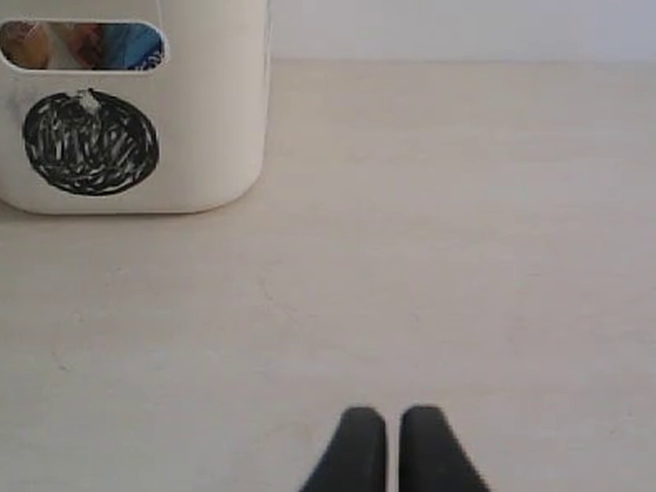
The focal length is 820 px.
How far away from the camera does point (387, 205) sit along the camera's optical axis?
498 mm

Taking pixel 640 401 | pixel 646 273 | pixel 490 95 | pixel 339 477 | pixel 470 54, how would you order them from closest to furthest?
pixel 339 477, pixel 640 401, pixel 646 273, pixel 490 95, pixel 470 54

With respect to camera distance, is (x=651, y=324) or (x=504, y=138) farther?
(x=504, y=138)

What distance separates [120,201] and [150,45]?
0.09 metres

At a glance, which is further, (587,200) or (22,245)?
(587,200)

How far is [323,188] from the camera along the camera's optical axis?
1.680ft

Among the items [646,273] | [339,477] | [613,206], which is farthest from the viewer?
[613,206]

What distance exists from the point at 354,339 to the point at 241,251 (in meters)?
0.10

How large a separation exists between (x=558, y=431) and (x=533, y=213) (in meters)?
0.17

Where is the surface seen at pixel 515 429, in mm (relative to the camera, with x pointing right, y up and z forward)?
(82, -80, 351)

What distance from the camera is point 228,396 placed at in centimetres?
37.1

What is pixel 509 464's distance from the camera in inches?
13.24

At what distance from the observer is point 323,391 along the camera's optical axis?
373 mm

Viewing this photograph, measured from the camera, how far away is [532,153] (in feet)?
1.80

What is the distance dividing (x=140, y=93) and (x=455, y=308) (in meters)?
0.20

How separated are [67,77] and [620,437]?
0.31 m

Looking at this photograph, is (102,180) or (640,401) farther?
(102,180)

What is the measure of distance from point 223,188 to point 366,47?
0.782ft

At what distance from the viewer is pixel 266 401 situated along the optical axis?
368mm

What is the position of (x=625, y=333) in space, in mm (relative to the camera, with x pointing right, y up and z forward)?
(149, -44, 401)

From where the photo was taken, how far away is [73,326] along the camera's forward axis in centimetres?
41.1

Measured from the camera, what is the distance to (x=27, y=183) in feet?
1.53

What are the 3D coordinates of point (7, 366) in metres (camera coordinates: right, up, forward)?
(-0.144, -0.055, 0.390)
